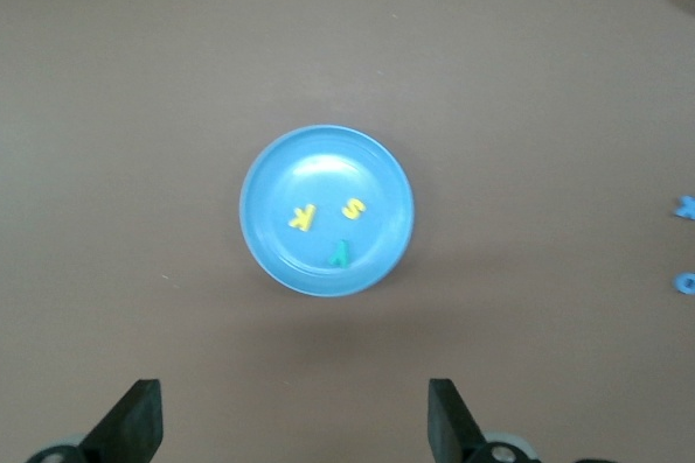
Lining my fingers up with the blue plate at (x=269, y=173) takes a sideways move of 5.5 centimetres to the left.
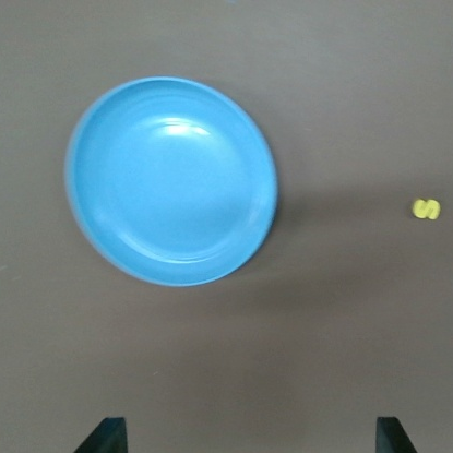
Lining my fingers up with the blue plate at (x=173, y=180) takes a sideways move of 9.5 centimetres to the left.
